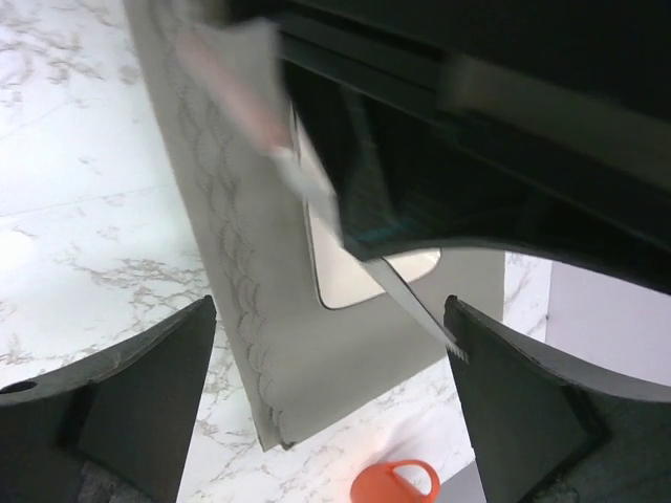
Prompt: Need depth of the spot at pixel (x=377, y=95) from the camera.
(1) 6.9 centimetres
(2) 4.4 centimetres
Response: (1)

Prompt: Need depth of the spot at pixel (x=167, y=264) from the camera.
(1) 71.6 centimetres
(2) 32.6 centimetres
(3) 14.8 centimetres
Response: (2)

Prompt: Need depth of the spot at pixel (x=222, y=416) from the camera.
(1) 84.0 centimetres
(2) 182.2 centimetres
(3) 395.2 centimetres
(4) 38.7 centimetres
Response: (4)

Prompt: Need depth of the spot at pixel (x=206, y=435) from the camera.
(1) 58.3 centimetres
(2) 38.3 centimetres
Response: (2)

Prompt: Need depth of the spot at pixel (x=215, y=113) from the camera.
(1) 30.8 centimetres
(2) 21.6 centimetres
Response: (1)

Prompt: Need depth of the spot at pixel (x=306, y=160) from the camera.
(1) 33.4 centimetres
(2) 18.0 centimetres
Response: (1)

